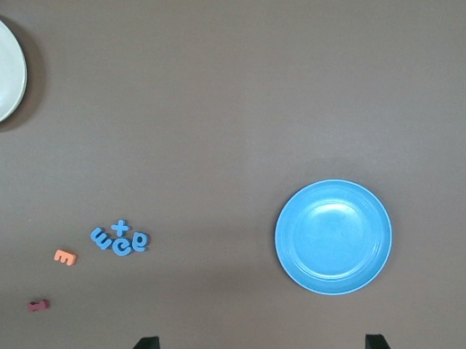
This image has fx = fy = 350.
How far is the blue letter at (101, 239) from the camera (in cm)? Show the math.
True size ≈ 3.7 cm
Edges: (94, 230), (108, 247)
Apparent size = √((108 - 94)² + (247 - 230)²) = 22 px
Distance from the camera = focal length × true size / apparent size = 350 × 3.7 / 22 = 58.9 cm
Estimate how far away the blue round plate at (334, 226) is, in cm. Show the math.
True size ≈ 19.8 cm
Edges: (275, 237), (391, 237)
Apparent size = 391 - 275 = 116 px
Distance from the camera = focal length × true size / apparent size = 350 × 19.8 / 116 = 59.7 cm
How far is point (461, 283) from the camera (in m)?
0.618
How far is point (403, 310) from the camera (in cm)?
62.3
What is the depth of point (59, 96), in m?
0.588
